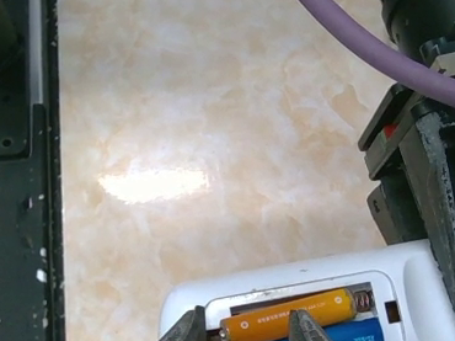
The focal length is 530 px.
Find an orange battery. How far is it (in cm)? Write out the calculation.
Location: (255, 326)
Edges: (220, 337), (371, 295)
Apparent size = √((371 - 220)² + (337 - 295)²) = 157 px
Physical size ≈ 4.9 cm
Depth = focal length · physical size / apparent size = 530 · 4.9 / 157 = 16.5 cm
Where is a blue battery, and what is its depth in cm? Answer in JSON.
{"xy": [357, 337], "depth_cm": 16.2}
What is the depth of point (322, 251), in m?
0.420
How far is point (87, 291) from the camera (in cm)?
39.4
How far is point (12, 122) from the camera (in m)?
0.415
